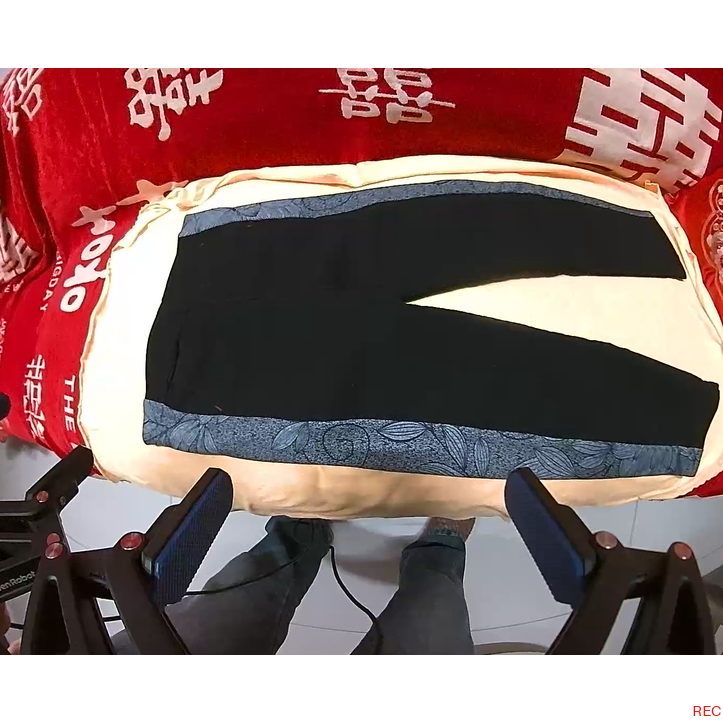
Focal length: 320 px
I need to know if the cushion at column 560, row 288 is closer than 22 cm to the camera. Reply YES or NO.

NO

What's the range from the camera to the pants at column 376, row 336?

approx. 32.0 cm

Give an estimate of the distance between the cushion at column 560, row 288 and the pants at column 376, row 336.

approx. 23.1 cm

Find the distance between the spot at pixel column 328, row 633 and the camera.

approx. 70.0 cm

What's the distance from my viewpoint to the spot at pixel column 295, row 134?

approx. 39.8 cm

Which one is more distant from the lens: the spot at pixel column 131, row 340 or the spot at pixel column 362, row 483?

the spot at pixel column 131, row 340

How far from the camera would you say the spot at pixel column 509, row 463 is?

approx. 27.4 cm

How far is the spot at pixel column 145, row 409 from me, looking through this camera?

approx. 33.4 cm

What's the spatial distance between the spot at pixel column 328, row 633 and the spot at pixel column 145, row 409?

approx. 83.1 cm

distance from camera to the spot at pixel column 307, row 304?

approx. 34.2 cm

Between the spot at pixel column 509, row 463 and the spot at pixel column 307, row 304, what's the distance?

approx. 26.0 cm

